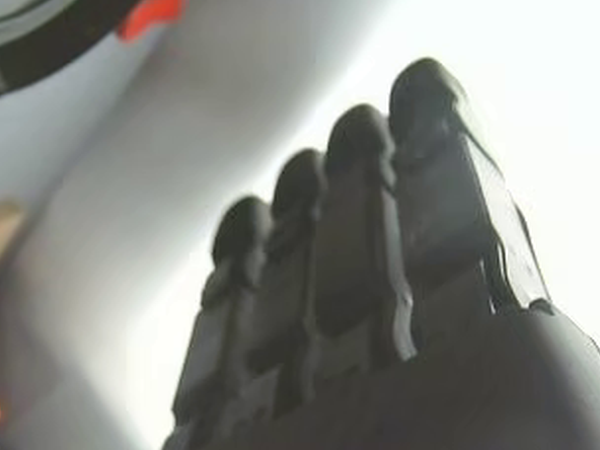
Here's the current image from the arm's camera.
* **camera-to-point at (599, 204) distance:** 42 centimeters
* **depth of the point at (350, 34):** 41 centimeters
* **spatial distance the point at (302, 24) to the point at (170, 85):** 9 centimeters
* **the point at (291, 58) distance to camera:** 42 centimeters
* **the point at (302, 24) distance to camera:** 41 centimeters
